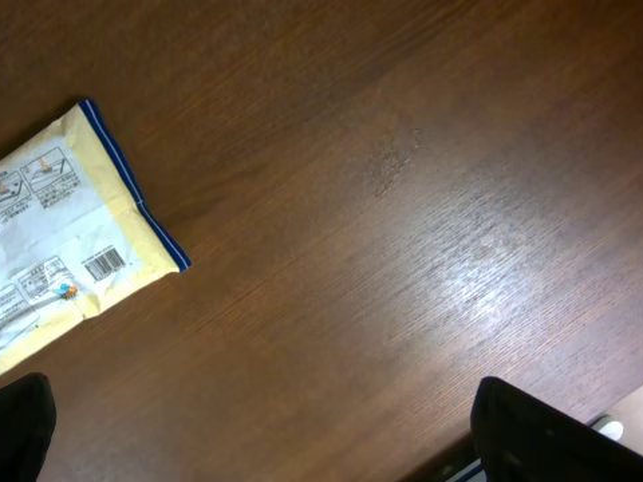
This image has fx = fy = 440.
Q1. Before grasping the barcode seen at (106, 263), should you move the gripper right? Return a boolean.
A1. false

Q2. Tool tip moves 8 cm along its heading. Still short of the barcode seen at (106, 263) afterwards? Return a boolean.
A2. true

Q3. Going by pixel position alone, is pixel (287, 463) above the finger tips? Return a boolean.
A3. false

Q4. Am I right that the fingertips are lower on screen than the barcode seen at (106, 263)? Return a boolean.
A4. true

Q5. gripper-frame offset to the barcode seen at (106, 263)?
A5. 11.2 cm left; 7.2 cm down; 20.2 cm forward

